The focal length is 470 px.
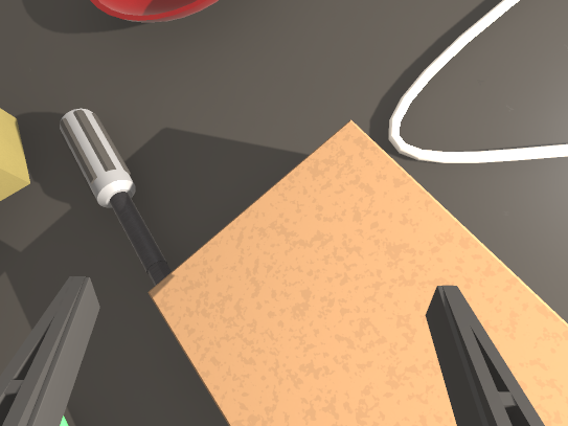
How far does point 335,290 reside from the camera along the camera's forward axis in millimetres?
149

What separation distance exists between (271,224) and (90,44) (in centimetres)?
18.5

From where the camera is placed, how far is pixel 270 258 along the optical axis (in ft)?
0.518

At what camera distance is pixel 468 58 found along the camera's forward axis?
0.205m

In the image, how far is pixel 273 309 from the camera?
152 mm

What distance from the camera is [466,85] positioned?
20.2cm

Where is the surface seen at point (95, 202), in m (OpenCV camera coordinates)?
(-0.094, -0.005, 0.235)

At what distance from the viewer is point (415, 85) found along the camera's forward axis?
20.3cm

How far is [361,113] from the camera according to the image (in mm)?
211

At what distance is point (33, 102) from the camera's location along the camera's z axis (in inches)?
10.65

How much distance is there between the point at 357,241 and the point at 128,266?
0.117 meters

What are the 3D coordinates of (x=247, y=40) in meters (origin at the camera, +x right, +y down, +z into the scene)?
(-0.019, -0.087, 0.241)

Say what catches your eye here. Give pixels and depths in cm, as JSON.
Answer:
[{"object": "box", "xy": [356, 334], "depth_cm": 14.3}, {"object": "screwdriver", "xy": [111, 183], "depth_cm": 21.2}]
